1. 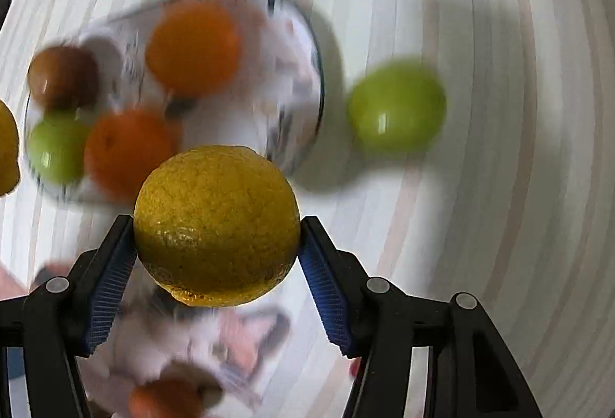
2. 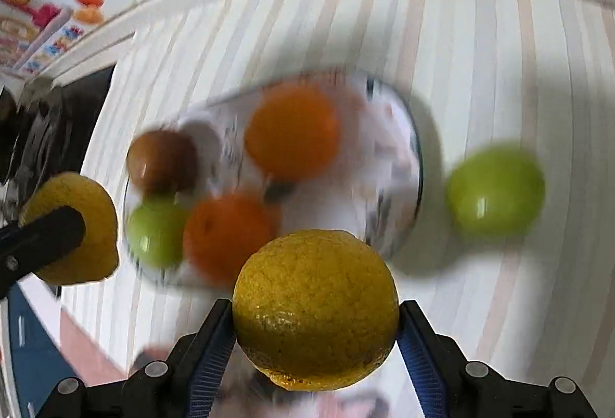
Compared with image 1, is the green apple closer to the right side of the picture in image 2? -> Yes
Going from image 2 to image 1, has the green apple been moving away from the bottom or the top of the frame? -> The bottom
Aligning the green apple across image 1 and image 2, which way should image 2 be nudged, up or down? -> Up
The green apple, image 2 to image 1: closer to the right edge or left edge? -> Left edge
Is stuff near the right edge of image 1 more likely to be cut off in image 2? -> Yes
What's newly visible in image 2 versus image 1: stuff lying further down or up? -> Up
